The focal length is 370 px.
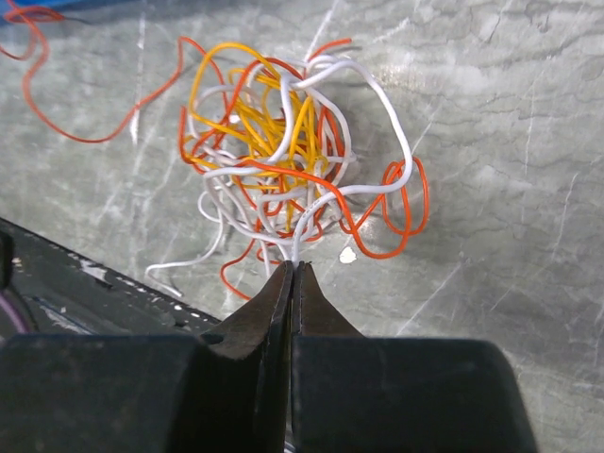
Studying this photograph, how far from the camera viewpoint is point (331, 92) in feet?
0.642

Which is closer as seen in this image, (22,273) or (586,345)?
(586,345)

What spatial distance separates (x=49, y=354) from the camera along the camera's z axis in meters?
0.033

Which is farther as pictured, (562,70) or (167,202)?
(167,202)

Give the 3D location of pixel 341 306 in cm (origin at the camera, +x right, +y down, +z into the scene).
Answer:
(1.8, 4.7, 21.2)

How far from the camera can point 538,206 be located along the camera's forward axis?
6.41 inches

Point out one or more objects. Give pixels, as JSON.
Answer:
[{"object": "white wire", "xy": [300, 237]}]

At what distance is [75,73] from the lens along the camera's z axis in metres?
0.281

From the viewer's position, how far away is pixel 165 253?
26.7cm

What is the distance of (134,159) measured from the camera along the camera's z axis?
10.50 inches

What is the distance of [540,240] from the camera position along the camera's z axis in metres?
0.165

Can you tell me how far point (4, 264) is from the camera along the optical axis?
1.157ft

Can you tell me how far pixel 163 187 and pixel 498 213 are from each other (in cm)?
21.0

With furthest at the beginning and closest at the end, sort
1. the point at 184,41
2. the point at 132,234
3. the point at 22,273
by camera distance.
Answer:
the point at 22,273 → the point at 132,234 → the point at 184,41

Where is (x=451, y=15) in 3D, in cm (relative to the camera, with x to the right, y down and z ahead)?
(6.4, -9.4, 16.6)

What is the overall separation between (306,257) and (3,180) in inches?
12.70

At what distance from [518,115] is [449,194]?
4.5 centimetres

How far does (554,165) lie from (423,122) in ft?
0.195
